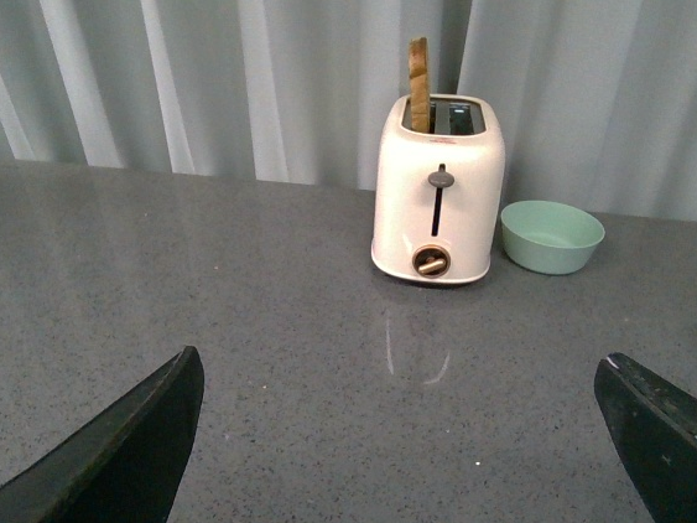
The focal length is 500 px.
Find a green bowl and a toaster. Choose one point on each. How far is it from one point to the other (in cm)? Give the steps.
Green bowl: at (562, 249), depth ≈ 54.8 cm
Toaster: at (441, 175), depth ≈ 45.6 cm
Offset in the image plane ≈ 16.6 cm
Depth offset = 54.8 - 45.6 = 9.2 cm
Total distance = sqrt(offset in the image plane^2 + depth offset^2) = sqrt(16.6^2 + 9.2^2) = 19.0 cm
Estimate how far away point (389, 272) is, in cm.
54.5
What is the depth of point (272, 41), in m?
0.656
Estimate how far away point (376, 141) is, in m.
0.716
